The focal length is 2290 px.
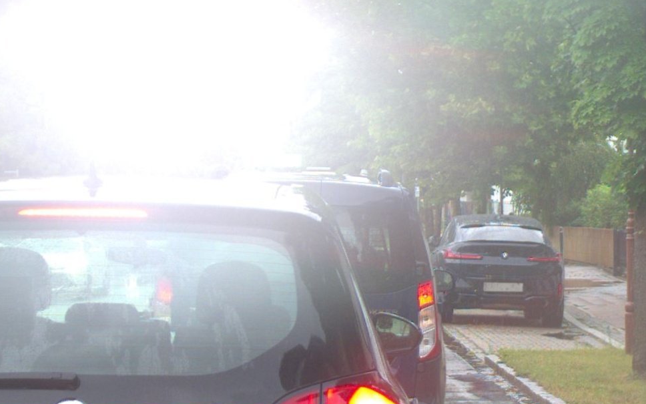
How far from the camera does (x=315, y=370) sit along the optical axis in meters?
5.59

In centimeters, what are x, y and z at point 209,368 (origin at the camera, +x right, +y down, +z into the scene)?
(-27, 40, 550)

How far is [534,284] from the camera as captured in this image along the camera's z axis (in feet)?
108

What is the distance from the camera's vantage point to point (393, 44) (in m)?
45.2

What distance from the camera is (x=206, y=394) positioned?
5467mm

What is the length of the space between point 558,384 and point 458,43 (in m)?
31.6

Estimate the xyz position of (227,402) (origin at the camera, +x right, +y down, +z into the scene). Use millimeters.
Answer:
(-232, 482, 5519)

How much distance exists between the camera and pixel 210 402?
553cm

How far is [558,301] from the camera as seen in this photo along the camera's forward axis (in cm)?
3333

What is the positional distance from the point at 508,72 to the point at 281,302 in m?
40.4

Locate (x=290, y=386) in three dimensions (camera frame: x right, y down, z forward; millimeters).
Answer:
(-78, 439, 5458)

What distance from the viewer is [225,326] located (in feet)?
18.0

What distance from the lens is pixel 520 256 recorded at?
109ft

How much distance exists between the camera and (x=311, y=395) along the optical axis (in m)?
5.53
